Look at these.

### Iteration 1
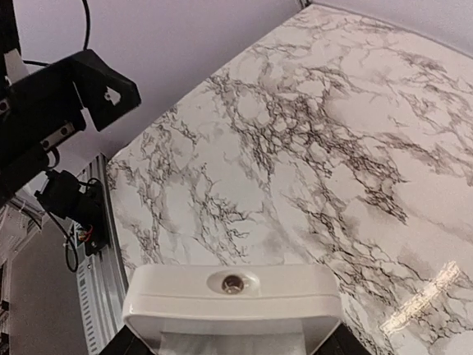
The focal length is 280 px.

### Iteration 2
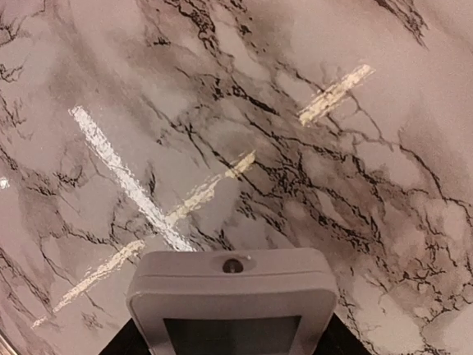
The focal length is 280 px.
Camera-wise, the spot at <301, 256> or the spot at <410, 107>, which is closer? The spot at <301, 256>
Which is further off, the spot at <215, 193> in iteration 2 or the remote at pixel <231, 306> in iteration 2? The spot at <215, 193> in iteration 2
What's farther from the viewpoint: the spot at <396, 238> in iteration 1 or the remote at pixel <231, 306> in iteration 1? The spot at <396, 238> in iteration 1
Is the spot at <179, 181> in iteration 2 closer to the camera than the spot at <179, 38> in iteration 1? Yes
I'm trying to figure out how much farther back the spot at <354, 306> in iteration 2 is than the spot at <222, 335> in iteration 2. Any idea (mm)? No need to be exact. About 58 mm
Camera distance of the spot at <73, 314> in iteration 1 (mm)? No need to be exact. About 452 mm
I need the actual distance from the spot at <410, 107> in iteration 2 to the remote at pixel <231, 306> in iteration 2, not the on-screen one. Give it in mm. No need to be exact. About 103 mm
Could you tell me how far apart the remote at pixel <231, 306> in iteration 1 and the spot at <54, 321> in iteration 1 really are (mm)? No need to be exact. About 631 mm
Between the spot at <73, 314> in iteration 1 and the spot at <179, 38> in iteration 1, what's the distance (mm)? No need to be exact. About 657 mm
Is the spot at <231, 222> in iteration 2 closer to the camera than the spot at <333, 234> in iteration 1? Yes
